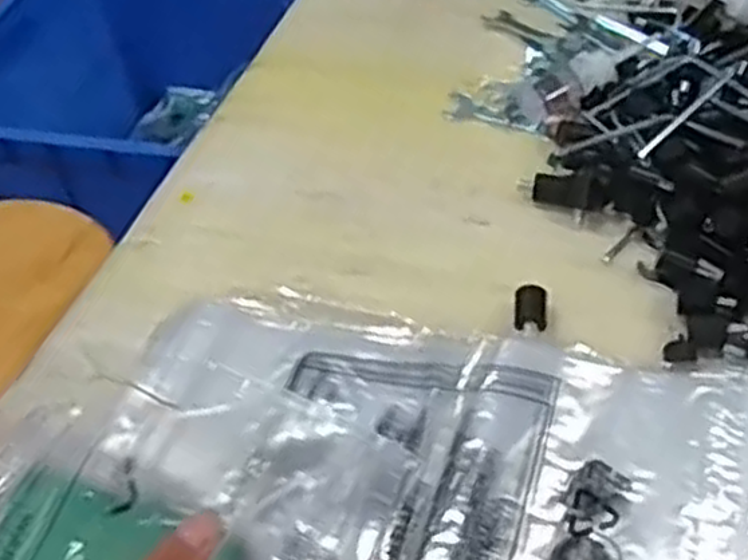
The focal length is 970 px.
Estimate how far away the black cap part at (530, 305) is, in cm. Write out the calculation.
Opposite edges: (530, 284), (531, 331)
Actual size ≈ 2.8 cm
Apparent size = √((531 - 530)² + (331 - 284)²) = 47 px
Distance from the camera = focal length · actual size / apparent size = 970 · 2.8 / 47 = 57.8 cm
